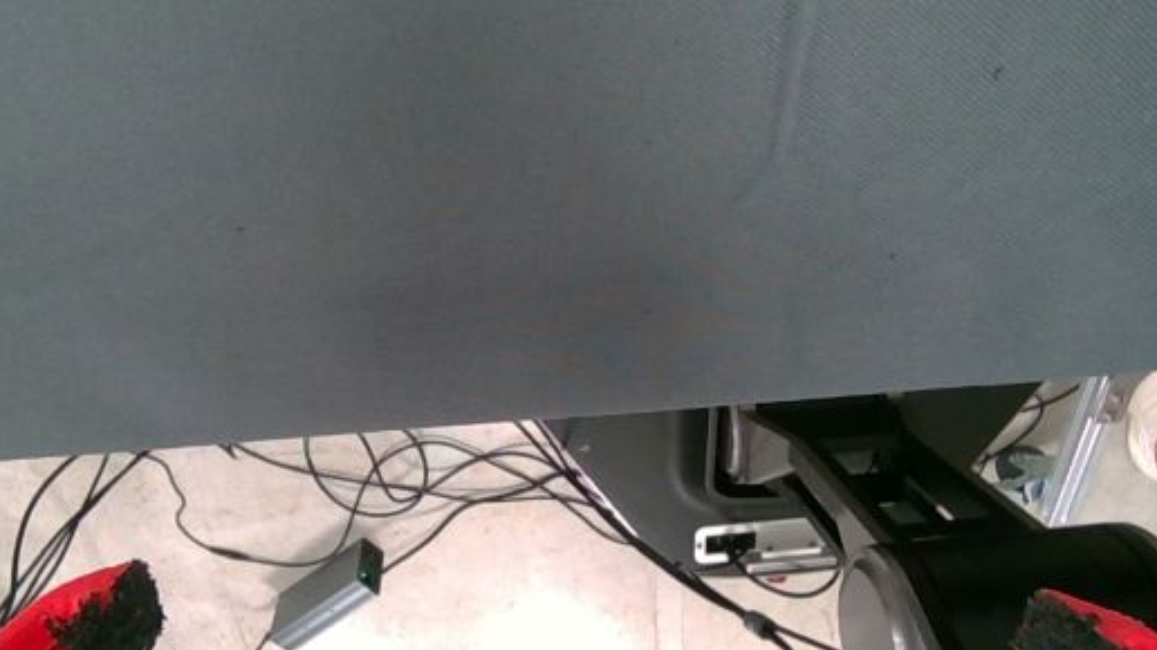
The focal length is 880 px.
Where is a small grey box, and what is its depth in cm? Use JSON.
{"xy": [332, 590], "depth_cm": 139.4}
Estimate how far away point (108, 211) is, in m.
0.202
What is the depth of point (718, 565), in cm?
103.5
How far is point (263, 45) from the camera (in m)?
0.183
